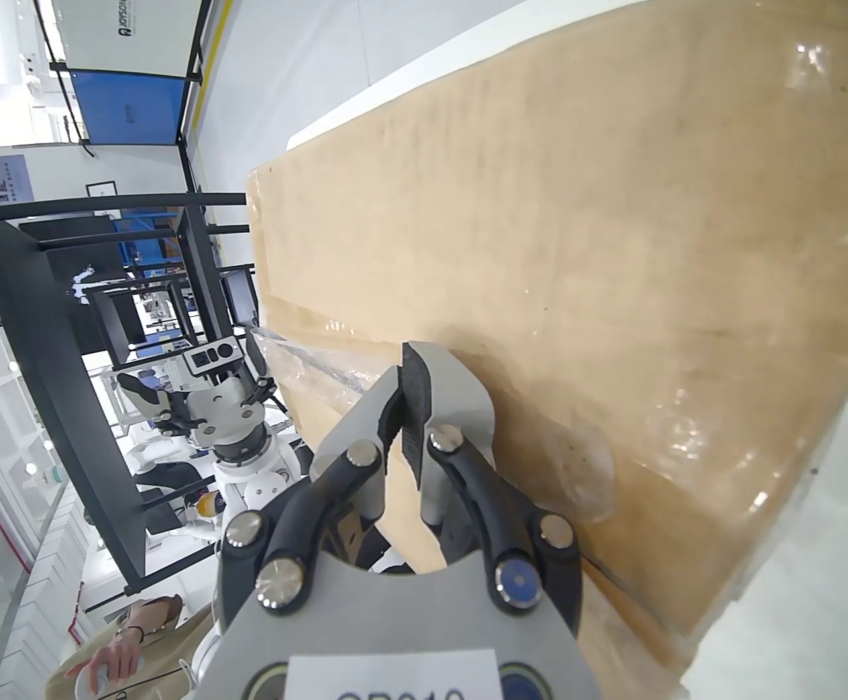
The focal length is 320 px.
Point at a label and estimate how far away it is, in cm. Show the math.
Location: (446, 674)
Endpoints: (287, 674), (498, 674)
Apparent size = 498 − 287 = 211 px
Physical size ≈ 3.6 cm
Depth = focal length × physical size / apparent size = 320 × 3.6 / 211 = 5.5 cm
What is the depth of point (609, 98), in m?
0.071
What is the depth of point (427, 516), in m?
0.088
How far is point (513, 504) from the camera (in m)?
0.071
